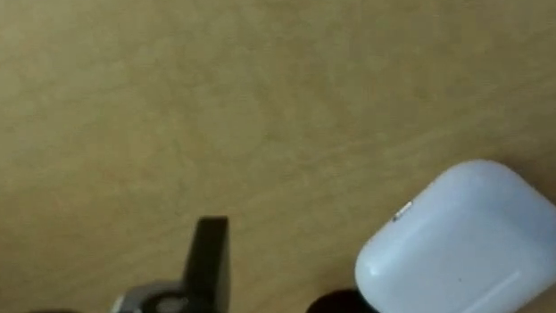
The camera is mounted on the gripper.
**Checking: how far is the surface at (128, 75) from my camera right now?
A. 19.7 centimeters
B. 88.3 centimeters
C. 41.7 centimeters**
A. 19.7 centimeters

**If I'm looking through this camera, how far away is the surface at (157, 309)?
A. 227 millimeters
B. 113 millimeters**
B. 113 millimeters

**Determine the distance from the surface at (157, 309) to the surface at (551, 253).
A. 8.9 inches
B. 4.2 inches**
B. 4.2 inches

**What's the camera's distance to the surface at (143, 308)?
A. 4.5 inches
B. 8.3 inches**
A. 4.5 inches

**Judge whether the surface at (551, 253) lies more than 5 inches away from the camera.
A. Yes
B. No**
A. Yes

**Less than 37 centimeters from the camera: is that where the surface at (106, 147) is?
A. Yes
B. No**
A. Yes

